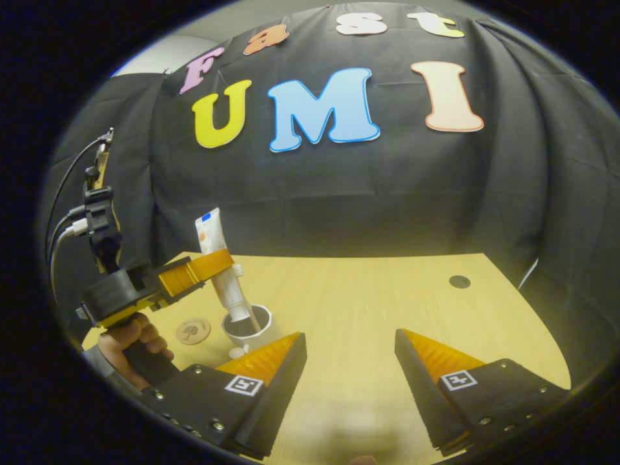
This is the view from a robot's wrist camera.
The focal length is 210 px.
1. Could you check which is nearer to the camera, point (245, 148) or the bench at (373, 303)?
bench at (373, 303)
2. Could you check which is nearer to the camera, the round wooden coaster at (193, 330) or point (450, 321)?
point (450, 321)
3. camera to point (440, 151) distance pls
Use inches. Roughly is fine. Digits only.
17
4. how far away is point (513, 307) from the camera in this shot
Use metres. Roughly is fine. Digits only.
0.23
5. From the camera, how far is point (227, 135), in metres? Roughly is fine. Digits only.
0.66
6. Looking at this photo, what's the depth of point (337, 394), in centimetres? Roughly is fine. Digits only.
20
